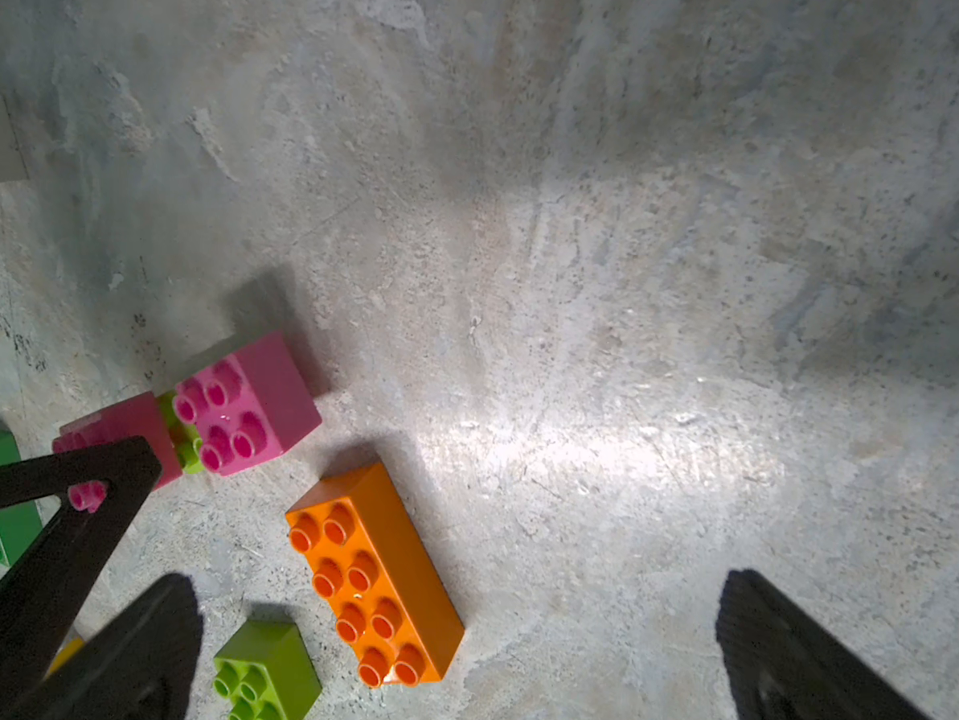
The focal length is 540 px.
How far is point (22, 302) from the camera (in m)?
0.251
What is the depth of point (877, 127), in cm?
10.9
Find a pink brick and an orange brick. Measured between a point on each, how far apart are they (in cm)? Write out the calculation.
Pink brick: at (245, 402), depth ≈ 16.3 cm
Orange brick: at (379, 586), depth ≈ 17.4 cm
Offset in the image plane ≈ 6.9 cm
Depth offset = 17.4 - 16.3 = 1.1 cm
Distance = sqrt(offset in the image plane^2 + depth offset^2) = sqrt(6.9^2 + 1.1^2) = 7.0 cm
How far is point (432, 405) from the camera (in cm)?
17.0
